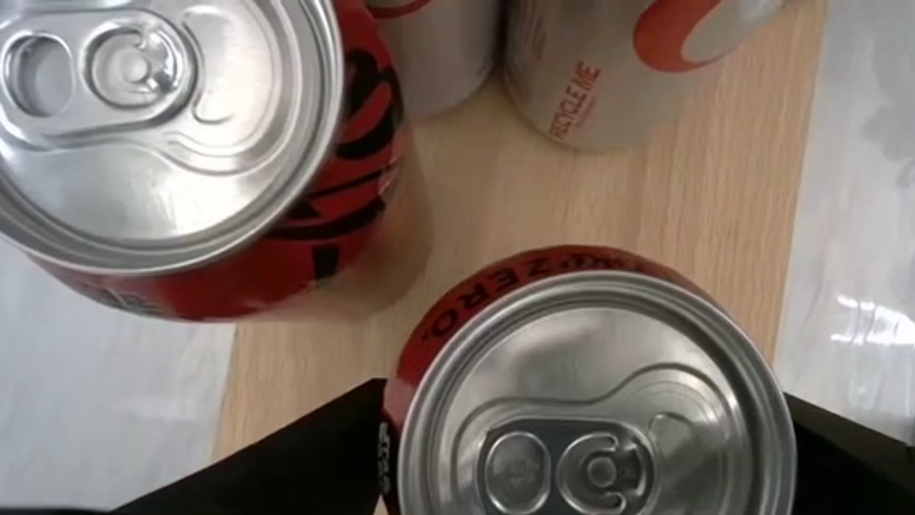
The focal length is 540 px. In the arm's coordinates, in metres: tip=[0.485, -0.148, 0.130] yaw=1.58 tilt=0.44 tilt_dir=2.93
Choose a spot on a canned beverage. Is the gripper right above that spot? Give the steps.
Canned beverage: at (586, 448)
Going straight down, the gripper lands at: (553, 400)
Offset right in the image ≈ -0.002 m
Offset up in the image ≈ -0.003 m
Image right, in the arm's axes = (cos(yaw), sin(yaw)) = (cos(1.58), sin(1.58)) = (-0.009, 1.000)
Image up, in the arm's axes = (-sin(yaw), cos(yaw)) = (-1.000, -0.009)
Move = offset right × image right + offset up × image up = -0.002 × (-0.009, 1.000) + (-0.003) × (-1.000, -0.009) = (0.003, -0.002) m
Target = tip + move = (0.485, -0.148) + (0.003, -0.002) = (0.488, -0.150) m
Length of the move = √(0.003² + (-0.002)²) = 0.004 m
Lined up (within 0.02 m)? 0.004 < 0.02, so yes
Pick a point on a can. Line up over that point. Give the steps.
Can: at (186, 131)
Going straight down, the gripper lands at: (553, 400)
Offset right in the image ≈ -0.055 m
Offset up in the image ≈ 0.040 m
Image right, in the arm's axes = (cos(yaw), sin(yaw)) = (cos(1.58), sin(1.58)) = (-0.009, 1.000)
Image up, in the arm's axes = (-sin(yaw), cos(yaw)) = (-1.000, -0.009)
Move = offset right × image right + offset up × image up = -0.055 × (-0.009, 1.000) + 0.040 × (-1.000, -0.009) = (-0.040, -0.055) m
Target = tip + move = (0.485, -0.148) + (-0.040, -0.055) = (0.445, -0.203) m
Length of the move = √((-0.040)² + (-0.055)²) = 0.068 m
Lined up to begin with (within 0.02 m)? 0.068 ≥ 0.02, so no
